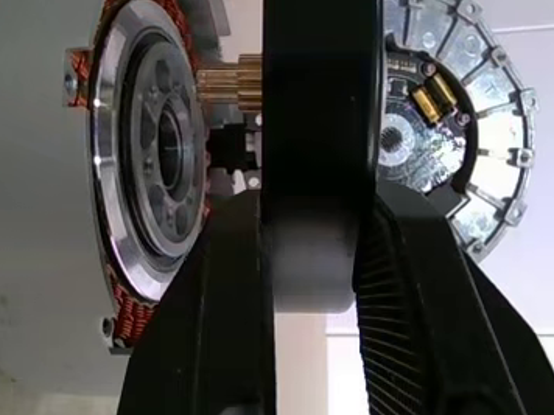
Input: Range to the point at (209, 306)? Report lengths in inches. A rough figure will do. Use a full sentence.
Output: From where the picture was taken, the point at (209, 306) is about 3 inches away.
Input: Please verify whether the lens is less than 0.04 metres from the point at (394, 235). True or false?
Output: False
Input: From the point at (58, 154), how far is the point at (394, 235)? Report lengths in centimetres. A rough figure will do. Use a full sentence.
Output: A string stretched from the point at (58, 154) to the point at (394, 235) would measure 5 centimetres.
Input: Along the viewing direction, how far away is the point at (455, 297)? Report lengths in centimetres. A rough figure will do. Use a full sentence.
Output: Seen from the camera, the point at (455, 297) lies at a depth of 7 centimetres.
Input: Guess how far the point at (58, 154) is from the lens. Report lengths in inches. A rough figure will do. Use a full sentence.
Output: Seen from the camera, the point at (58, 154) lies at a depth of 3 inches.
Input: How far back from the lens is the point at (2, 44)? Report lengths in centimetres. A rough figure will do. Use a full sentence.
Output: The point at (2, 44) lies at roughly 9 centimetres from the camera.
